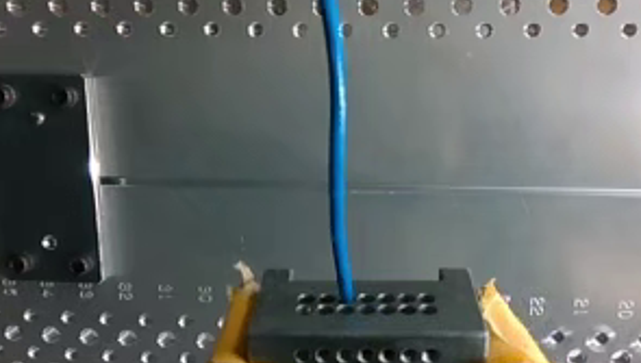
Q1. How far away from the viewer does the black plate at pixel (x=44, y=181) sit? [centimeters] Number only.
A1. 32.0

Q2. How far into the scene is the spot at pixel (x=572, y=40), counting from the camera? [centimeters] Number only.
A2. 28.0

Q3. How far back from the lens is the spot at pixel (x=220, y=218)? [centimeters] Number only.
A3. 31.6

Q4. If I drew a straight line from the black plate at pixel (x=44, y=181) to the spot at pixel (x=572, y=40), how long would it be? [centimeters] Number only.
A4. 25.0

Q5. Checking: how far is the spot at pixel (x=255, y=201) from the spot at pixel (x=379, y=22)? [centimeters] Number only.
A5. 9.9

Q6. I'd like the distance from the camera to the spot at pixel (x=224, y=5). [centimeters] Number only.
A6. 29.8

